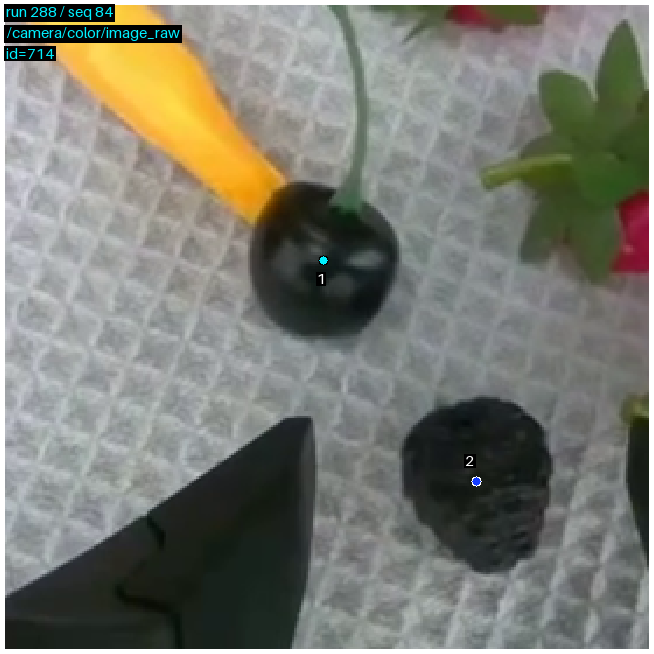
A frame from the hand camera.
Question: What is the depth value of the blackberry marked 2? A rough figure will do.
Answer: About 4 inches.

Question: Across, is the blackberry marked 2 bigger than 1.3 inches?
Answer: No.

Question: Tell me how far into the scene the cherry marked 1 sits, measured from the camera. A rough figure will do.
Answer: About 5 inches.

